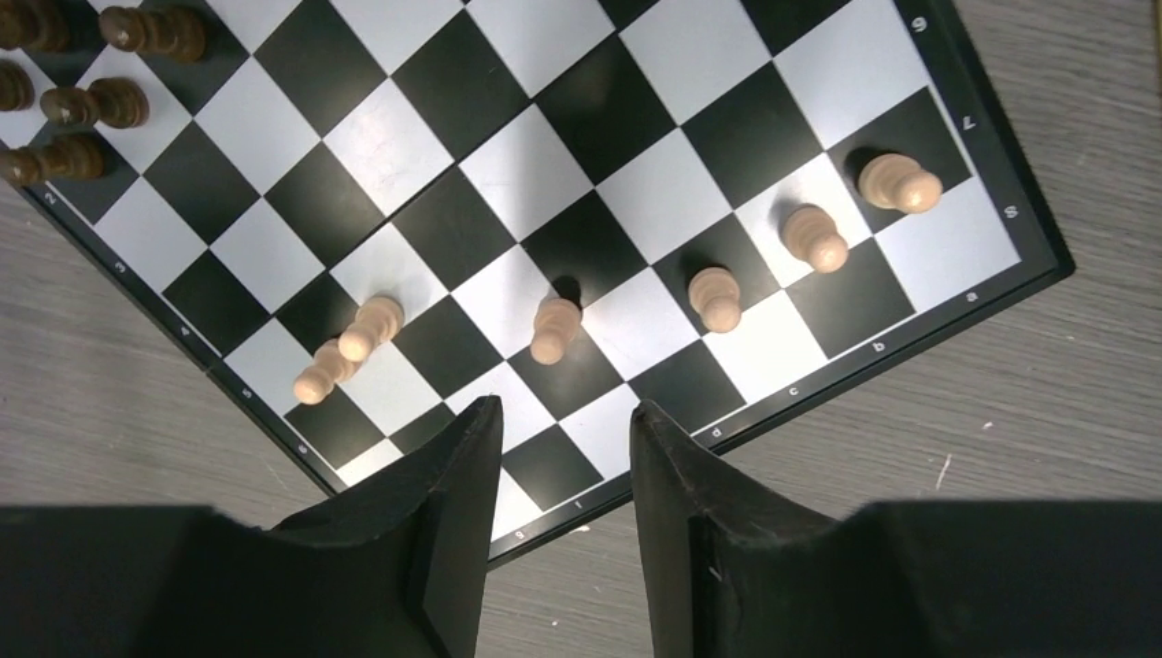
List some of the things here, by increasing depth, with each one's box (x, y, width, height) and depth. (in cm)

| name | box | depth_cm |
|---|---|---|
| light wooden chess pawn | [858, 154, 85, 60] | 16.1 |
| light wooden chess pawn | [781, 204, 69, 69] | 16.9 |
| light wooden chess pawn | [688, 267, 53, 66] | 18.2 |
| dark brown chess pawn | [40, 78, 109, 51] | 18.6 |
| light wooden chess pawn | [530, 297, 52, 69] | 19.4 |
| dark brown chess pawn | [0, 134, 104, 52] | 19.5 |
| black and white chessboard | [4, 0, 1069, 561] | 20.2 |
| light wooden chess pawn | [338, 296, 68, 66] | 20.5 |
| light wooden chess pawn | [293, 340, 66, 64] | 21.1 |

